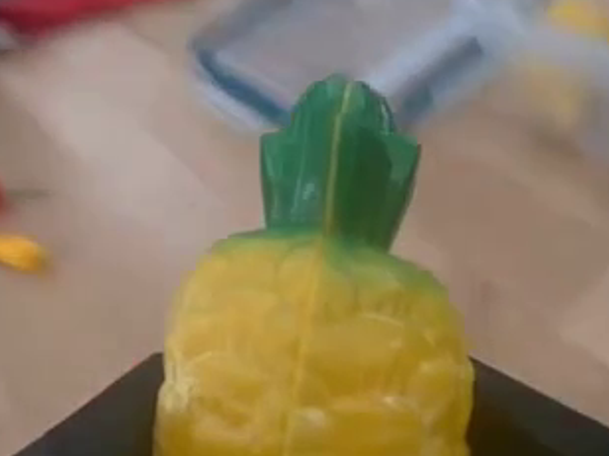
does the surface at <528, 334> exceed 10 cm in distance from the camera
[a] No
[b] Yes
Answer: b
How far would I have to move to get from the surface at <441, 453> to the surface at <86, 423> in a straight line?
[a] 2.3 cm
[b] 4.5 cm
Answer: b
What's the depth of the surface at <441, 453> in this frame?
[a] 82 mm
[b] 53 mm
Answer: a
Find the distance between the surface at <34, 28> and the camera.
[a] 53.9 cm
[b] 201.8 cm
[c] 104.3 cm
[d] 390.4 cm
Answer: a
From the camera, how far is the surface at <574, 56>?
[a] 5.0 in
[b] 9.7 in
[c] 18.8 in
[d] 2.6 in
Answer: b
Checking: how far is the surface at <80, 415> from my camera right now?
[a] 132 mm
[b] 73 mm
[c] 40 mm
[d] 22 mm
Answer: b
